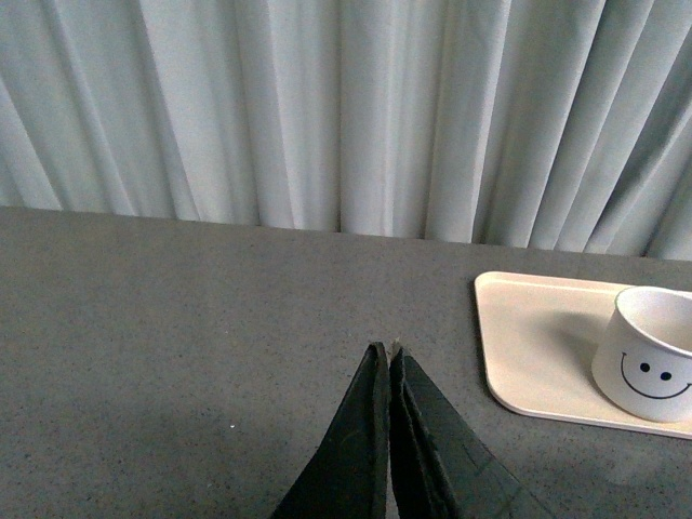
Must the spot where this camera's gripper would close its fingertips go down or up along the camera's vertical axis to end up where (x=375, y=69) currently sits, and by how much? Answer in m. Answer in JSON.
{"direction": "up", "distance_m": 0.260}

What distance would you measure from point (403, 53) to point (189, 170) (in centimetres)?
33.7

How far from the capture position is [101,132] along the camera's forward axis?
62.3 cm

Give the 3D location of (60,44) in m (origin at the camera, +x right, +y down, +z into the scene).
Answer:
(-0.372, -0.288, 0.558)

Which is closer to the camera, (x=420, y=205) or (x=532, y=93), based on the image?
(x=532, y=93)

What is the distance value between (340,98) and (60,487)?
0.507 m

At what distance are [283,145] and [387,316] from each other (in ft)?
0.907

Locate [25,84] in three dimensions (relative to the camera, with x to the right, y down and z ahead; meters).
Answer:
(-0.456, -0.258, 0.610)

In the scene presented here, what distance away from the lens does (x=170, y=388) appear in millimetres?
396

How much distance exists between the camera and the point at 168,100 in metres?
0.562

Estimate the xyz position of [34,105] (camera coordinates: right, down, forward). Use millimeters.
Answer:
(-458, -236, 628)

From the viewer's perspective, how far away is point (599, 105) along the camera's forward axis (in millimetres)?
488

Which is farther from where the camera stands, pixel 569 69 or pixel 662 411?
pixel 569 69

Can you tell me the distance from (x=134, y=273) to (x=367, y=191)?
13.18 inches

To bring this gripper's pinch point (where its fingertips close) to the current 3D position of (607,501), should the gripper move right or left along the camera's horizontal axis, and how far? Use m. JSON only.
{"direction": "right", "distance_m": 0.180}

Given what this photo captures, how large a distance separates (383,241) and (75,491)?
0.471m

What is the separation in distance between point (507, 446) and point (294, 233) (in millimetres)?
437

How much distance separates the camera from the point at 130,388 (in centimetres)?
39.5

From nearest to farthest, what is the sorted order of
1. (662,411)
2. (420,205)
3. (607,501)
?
(607,501) → (662,411) → (420,205)

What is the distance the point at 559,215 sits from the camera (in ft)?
1.912

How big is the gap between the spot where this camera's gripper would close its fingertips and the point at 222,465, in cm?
28.3

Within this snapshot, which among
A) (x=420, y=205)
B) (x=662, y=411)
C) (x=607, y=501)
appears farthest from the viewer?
(x=420, y=205)

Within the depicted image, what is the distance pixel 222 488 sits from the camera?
31.5 centimetres

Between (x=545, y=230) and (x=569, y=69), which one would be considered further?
(x=545, y=230)

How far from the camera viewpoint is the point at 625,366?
357 mm

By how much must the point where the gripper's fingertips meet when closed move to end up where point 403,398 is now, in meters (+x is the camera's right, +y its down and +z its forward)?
(0.002, 0.003, -0.022)

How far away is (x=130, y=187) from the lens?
0.691 metres
